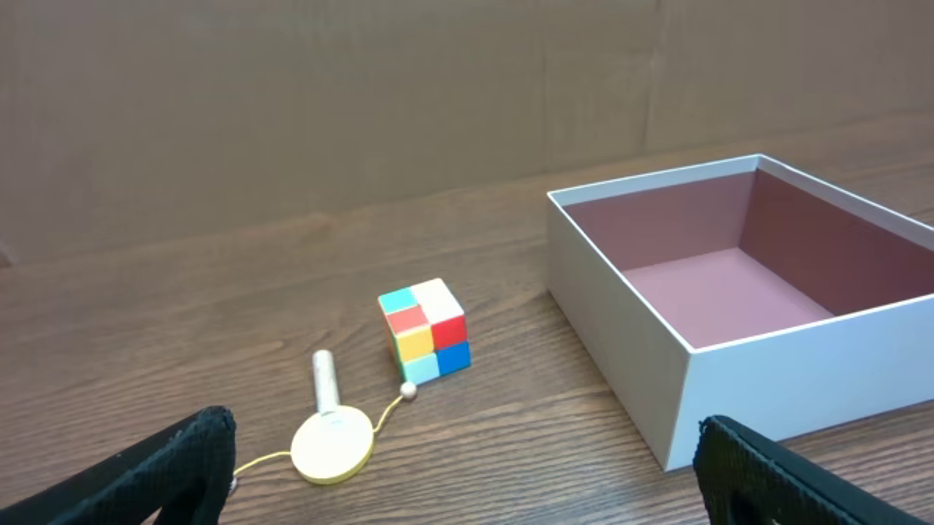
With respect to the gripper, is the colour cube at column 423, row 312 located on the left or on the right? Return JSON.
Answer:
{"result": "left"}
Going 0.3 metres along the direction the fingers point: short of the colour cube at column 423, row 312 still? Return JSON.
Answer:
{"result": false}
